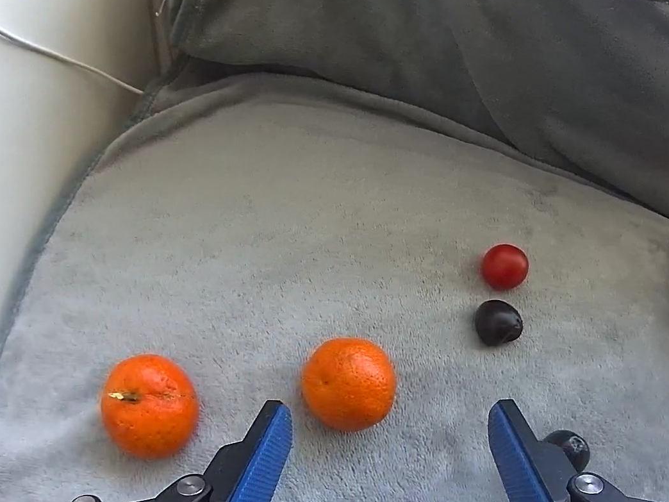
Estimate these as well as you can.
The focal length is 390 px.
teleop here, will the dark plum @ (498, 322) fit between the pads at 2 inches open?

Yes

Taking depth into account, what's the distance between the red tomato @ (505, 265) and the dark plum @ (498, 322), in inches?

1.3 inches

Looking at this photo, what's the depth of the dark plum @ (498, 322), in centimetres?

18.5 centimetres

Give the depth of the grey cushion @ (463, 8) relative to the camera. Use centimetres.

18.2 centimetres

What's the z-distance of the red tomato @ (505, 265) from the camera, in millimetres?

200 millimetres

